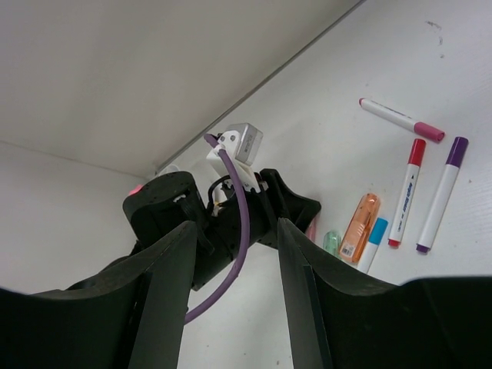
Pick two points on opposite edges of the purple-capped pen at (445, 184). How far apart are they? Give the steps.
Physical span ≈ 12.2 cm
Opposite edges: (422, 252), (462, 138)
Span in the image = sqrt((462 - 422)^2 + (252 - 138)^2) = 121 px
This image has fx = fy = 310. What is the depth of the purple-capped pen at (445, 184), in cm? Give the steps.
Depth = focal length * physical span / span in the image = 310 * 12.2 / 121 = 31.3 cm
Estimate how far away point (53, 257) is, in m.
0.773
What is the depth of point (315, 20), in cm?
52.8
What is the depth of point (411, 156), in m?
0.337
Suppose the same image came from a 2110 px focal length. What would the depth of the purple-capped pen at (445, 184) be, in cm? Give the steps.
Depth = focal length * physical span / span in the image = 2110 * 12.2 / 121 = 212.7 cm
